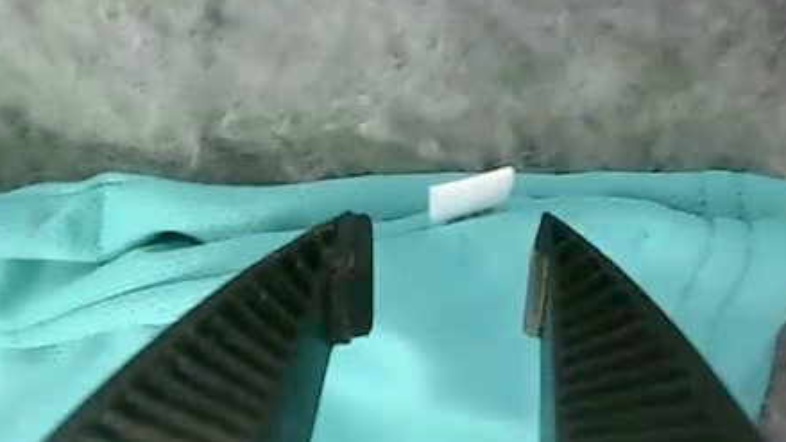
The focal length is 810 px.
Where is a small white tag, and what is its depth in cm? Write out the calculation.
Pixel: (471, 195)
Edges: (429, 207), (512, 185)
Apparent span = sqrt((512 - 429)^2 + (207 - 185)^2) = 86 px
Physical span: about 1.6 cm
Depth = focal length * physical span / apparent span = 810 * 1.6 / 86 = 15.1 cm
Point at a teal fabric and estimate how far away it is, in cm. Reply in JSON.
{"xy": [679, 253], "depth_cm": 14.8}
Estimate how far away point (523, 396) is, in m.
0.168
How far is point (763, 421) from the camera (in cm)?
18.4
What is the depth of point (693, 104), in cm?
14.9
